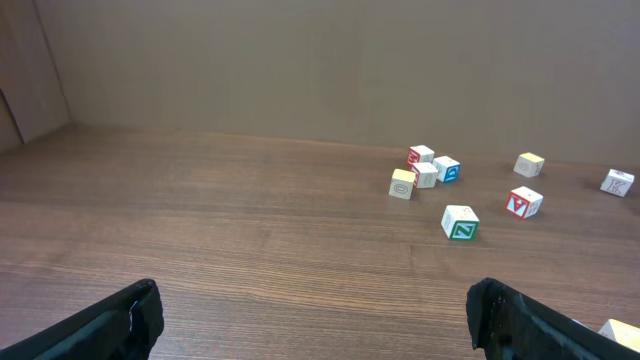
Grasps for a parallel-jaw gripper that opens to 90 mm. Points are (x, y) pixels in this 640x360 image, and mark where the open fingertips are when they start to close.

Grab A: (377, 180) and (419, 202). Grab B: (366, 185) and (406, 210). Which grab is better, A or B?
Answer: A

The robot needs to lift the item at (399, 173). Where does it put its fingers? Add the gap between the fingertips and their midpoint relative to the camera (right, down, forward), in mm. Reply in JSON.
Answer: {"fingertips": [[383, 185], [418, 193]], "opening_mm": 51, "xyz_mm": [117, 12, 473]}

